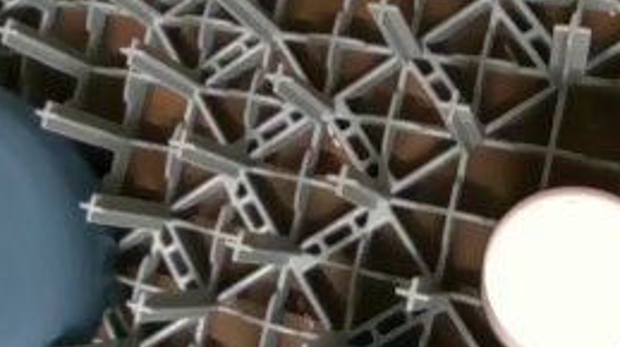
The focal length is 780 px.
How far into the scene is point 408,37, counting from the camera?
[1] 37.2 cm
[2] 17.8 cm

[1]

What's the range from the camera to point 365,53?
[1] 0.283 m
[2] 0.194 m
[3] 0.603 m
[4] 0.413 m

[4]

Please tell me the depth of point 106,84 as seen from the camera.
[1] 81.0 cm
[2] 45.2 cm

[2]

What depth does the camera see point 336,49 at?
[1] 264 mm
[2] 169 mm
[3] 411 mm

[3]

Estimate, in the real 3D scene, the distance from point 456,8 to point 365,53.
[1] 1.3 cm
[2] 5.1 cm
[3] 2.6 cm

[2]

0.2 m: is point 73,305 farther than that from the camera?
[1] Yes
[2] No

[1]

